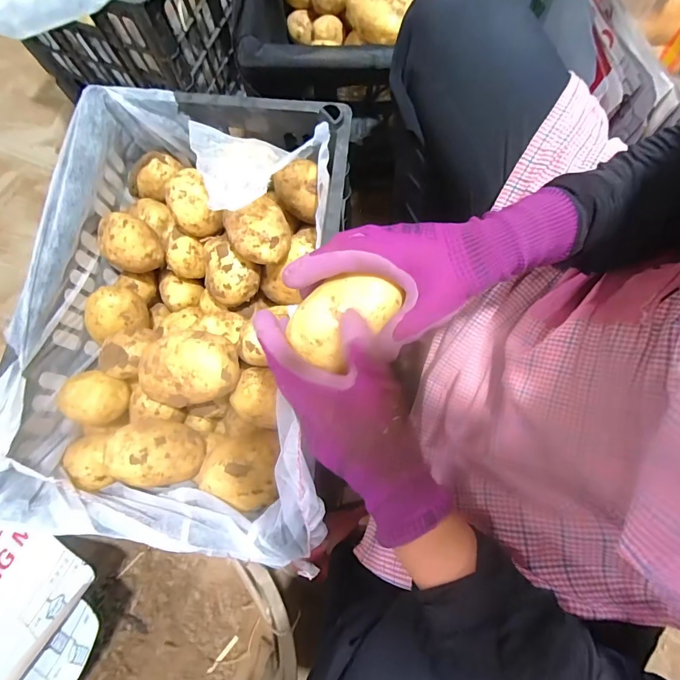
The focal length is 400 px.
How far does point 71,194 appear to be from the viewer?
1.486ft

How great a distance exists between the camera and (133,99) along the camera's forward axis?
19.11 inches

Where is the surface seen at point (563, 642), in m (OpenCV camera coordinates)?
(0.123, 0.166, 0.219)

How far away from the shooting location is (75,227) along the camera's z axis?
0.456 meters

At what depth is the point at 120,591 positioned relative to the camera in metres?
0.598

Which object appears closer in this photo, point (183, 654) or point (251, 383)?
point (251, 383)

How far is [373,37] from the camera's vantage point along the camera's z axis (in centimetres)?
59.7

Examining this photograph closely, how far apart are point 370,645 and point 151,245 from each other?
46.6cm

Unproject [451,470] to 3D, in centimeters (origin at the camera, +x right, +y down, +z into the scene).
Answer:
(10.0, 11.7, 35.7)

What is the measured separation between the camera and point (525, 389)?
1.115ft

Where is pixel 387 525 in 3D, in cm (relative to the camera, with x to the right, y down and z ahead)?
(2.9, 11.4, 24.6)

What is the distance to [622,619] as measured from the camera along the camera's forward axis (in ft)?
0.883

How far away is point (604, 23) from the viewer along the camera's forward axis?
0.479m

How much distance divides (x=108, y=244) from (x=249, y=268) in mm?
173

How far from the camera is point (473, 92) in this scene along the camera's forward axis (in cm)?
38.3

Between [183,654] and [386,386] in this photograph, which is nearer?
[386,386]

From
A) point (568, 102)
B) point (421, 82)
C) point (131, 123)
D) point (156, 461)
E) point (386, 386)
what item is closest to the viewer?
point (386, 386)

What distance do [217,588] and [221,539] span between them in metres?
0.308

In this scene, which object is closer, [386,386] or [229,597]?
[386,386]

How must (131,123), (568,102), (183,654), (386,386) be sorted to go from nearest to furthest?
(386,386) < (568,102) < (131,123) < (183,654)

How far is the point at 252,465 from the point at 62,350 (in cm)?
26.6

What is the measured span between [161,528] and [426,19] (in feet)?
1.766

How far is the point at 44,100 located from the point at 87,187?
0.572 metres
